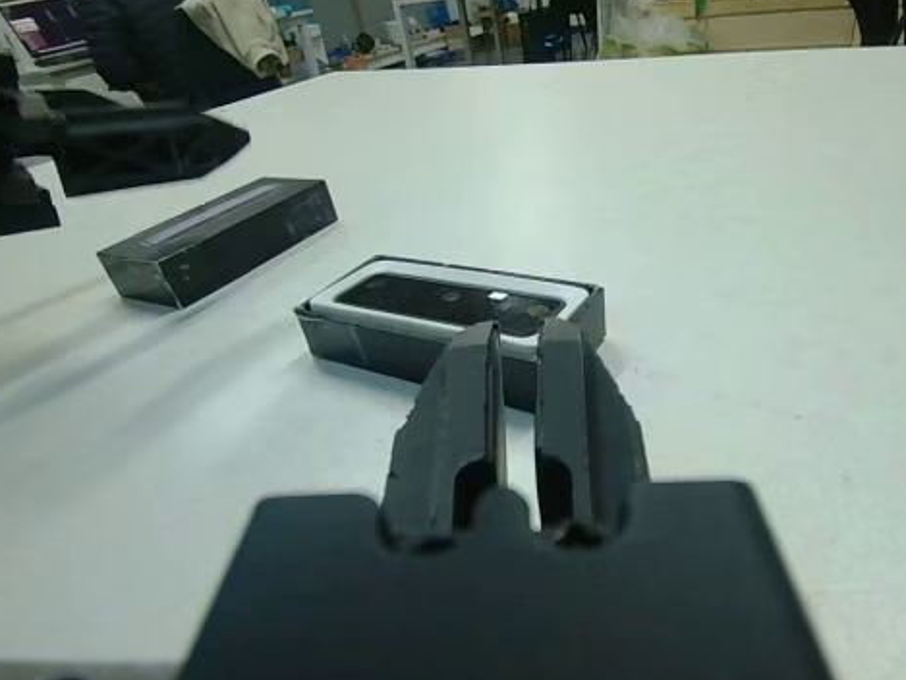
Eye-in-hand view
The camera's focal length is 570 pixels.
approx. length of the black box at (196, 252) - 12 cm
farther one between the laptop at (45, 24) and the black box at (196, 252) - the laptop
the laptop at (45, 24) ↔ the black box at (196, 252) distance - 299 cm
